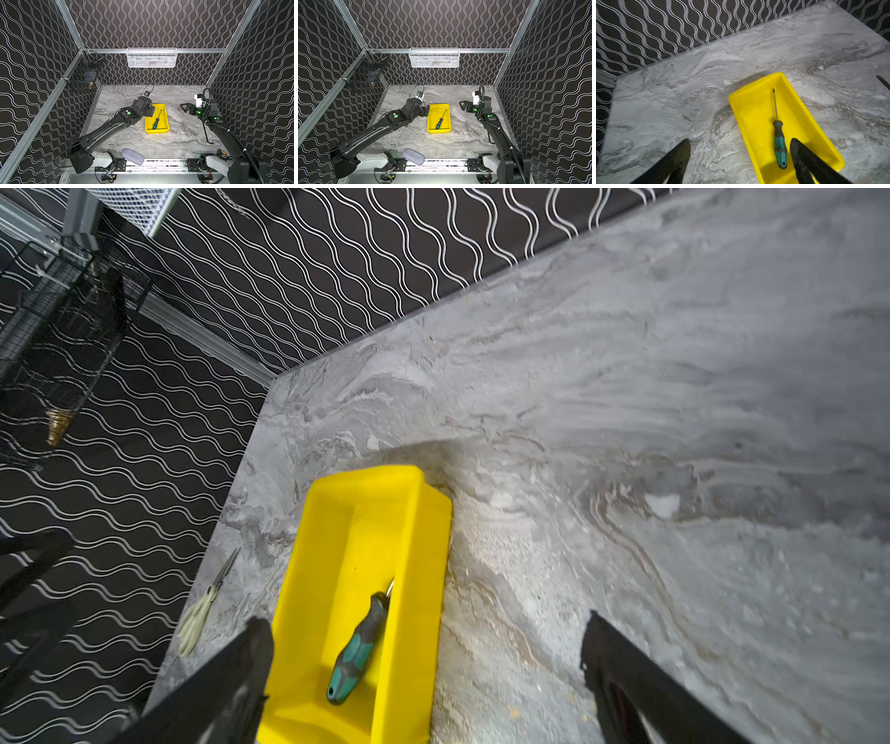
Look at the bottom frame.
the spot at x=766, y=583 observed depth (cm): 19.0
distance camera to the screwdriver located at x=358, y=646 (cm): 31.2
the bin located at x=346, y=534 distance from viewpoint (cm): 41.6
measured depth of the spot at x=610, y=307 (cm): 32.0
